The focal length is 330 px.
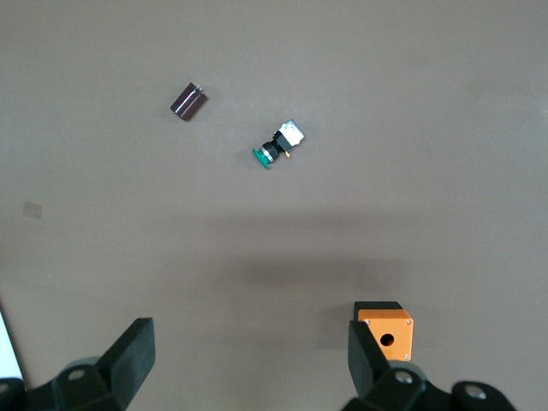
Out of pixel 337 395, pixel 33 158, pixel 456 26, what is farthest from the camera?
pixel 337 395

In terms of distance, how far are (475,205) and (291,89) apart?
0.352 metres

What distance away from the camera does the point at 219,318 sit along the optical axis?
0.571 metres

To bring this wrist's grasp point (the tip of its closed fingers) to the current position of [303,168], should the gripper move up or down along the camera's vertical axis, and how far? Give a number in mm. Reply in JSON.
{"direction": "up", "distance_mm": 122}

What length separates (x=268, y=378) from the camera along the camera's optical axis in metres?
0.587

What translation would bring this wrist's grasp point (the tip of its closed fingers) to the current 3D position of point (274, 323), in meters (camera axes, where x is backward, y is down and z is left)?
(-0.408, 0.141, -0.008)

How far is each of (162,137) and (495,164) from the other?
0.535 m

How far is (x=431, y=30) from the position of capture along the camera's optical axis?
49.8 centimetres

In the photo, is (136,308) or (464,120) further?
(136,308)

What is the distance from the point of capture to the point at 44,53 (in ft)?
1.676

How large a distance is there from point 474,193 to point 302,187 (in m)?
0.280

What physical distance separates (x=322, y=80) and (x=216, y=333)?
457 millimetres

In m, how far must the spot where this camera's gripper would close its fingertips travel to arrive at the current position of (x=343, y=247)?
0.405

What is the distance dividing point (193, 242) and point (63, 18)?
0.399 meters

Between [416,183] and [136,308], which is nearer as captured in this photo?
[416,183]

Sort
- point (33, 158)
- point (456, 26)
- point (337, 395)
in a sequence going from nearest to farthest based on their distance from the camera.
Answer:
point (456, 26) → point (33, 158) → point (337, 395)

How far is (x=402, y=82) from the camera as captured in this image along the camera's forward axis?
51.0cm

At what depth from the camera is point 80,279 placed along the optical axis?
1.850 feet

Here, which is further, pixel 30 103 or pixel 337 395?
pixel 337 395

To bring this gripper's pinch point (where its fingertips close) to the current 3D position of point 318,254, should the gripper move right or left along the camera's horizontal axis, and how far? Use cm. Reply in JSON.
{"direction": "right", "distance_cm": 8.1}

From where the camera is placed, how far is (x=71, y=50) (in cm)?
51.0

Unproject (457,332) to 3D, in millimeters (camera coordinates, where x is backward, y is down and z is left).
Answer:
(-570, 218, -315)

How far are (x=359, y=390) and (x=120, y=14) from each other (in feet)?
1.926

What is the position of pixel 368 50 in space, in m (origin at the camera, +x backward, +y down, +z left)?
(-0.504, -0.239, -0.141)

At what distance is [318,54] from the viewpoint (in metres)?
0.505

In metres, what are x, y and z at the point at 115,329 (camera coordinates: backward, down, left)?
(-0.576, 0.215, 0.282)

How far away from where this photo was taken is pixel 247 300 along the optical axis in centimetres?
56.6
